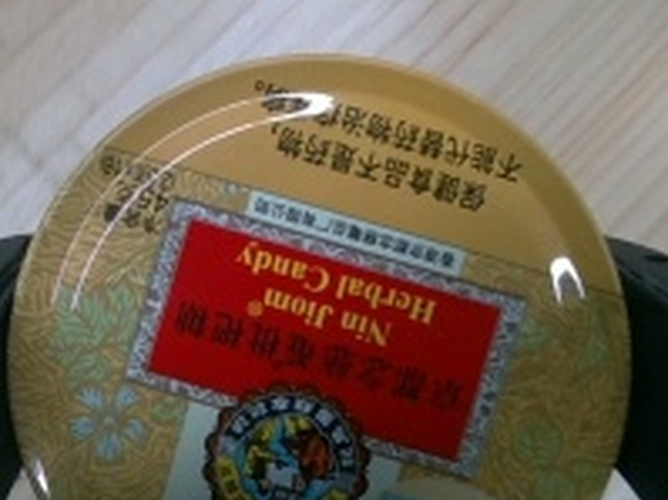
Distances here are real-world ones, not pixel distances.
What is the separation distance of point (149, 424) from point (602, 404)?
0.05 metres

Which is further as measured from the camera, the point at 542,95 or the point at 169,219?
the point at 542,95

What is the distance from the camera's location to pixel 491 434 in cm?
8.0

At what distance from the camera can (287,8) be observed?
14.5cm

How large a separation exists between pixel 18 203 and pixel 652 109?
126 millimetres

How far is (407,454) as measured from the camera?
0.257 feet

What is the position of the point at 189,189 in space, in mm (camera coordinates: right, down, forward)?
(-15, -6, 75)

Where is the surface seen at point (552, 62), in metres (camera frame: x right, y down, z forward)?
(0.042, -0.037, 0.151)

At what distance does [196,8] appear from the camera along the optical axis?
5.64 inches

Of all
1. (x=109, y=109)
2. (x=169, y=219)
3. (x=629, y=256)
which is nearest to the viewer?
(x=169, y=219)

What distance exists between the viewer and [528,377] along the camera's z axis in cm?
8.0

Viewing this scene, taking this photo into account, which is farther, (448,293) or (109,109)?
(109,109)

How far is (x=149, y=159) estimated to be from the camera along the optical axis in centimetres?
7.5

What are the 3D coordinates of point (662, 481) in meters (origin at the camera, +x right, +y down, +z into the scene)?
(0.035, 0.025, 0.086)

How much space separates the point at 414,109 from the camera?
7.9cm

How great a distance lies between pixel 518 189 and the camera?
0.08m

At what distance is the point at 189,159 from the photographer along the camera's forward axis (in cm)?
7.6

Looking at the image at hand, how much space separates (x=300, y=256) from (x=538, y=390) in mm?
29

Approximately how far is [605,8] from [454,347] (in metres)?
0.10

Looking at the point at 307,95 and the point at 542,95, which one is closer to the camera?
the point at 307,95

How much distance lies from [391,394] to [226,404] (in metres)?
0.02

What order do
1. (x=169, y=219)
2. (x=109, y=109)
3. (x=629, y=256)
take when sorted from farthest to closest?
1. (x=109, y=109)
2. (x=629, y=256)
3. (x=169, y=219)
